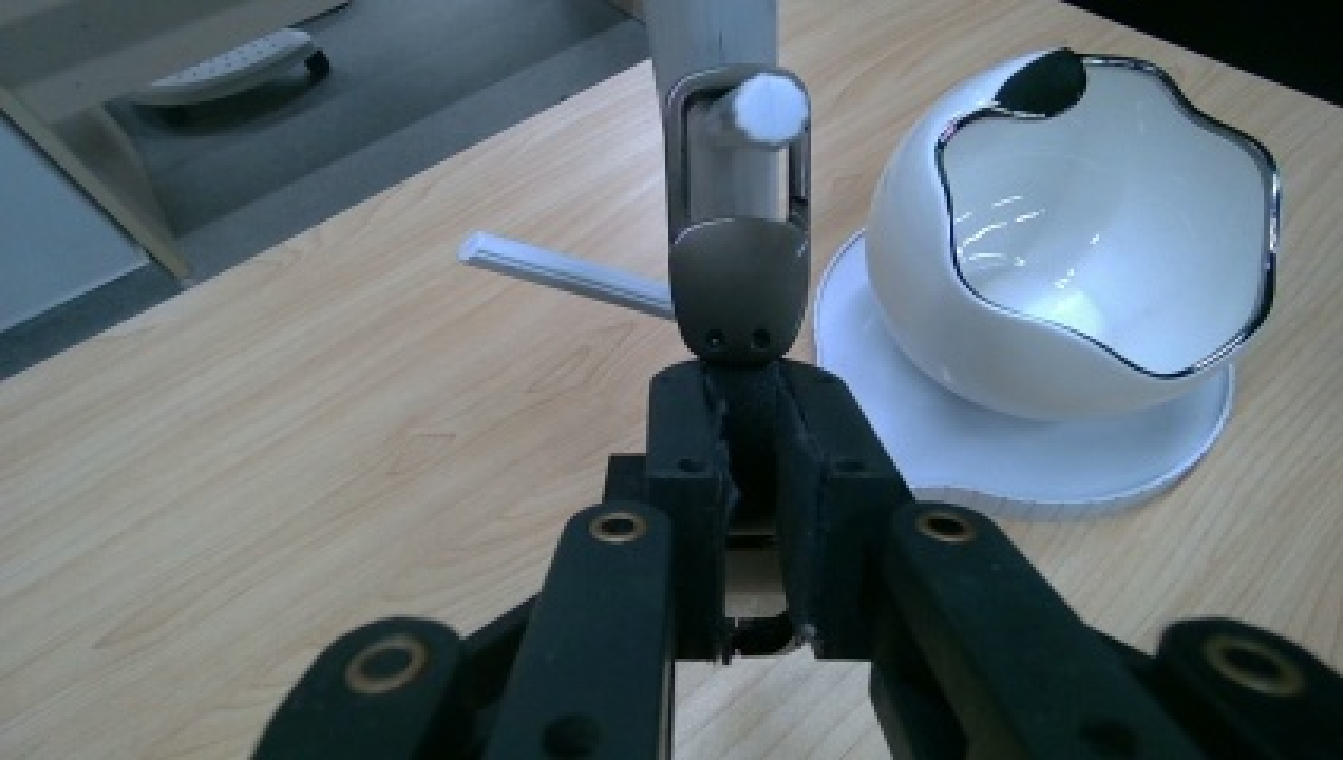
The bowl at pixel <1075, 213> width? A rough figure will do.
14 centimeters, roughly.
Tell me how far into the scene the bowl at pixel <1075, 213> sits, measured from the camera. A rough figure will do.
Approximately 28 centimeters.
